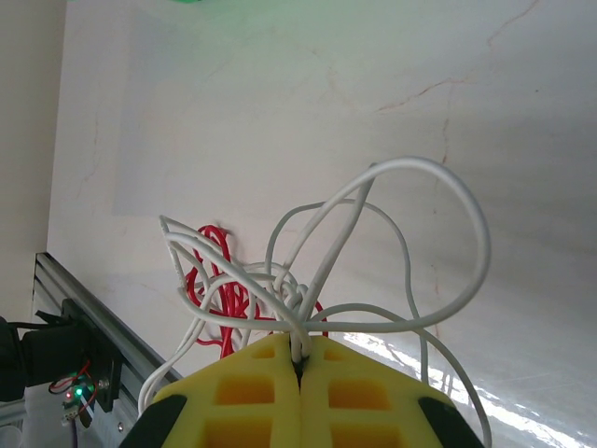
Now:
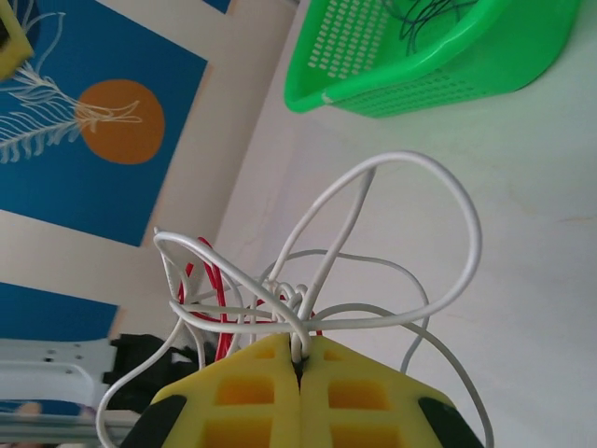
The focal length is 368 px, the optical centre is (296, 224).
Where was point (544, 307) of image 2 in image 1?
[368, 209]
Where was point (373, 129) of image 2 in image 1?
[191, 17]
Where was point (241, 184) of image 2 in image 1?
[66, 105]
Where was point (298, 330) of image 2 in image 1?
moved
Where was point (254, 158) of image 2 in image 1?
[73, 69]
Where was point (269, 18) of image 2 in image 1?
out of view
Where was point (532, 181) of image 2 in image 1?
[351, 66]
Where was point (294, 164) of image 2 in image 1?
[117, 73]
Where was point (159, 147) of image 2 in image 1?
out of view
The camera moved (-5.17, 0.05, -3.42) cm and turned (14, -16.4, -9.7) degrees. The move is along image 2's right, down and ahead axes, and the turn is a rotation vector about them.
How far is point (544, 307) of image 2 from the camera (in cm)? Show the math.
In image 1: (368, 209)
Lens distortion: small
Corrected for the turn = (368, 209) rotated by (-14, 16.4, 9.7) degrees = (484, 328)
Shift in x = 484 - 544 = -60 px
Pixels from centre = 484 - 296 = 188 px
Depth = (focal length * move right - pixels from centre * move ahead) / shift = (368 * (-5.17) - 188 * (-3.42)) / (-60) = (-1902.56 - (-642.96)) / (-60) = -1259.6 / (-60) = 21.0 cm
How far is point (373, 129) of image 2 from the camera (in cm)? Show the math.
In image 1: (191, 17)
Lens distortion: small
Corrected for the turn = (191, 17) rotated by (-14, 16.4, 9.7) degrees = (328, 122)
Shift in x = 328 - 373 = -45 px
Pixels from centre = 328 - 296 = 32 px
Depth = (focal length * move right - pixels from centre * move ahead) / shift = (368 * (-5.17) - 32 * (-3.42)) / (-45) = (-1902.56 - (-109.44)) / (-45) = -1793.12 / (-45) = 39.8 cm
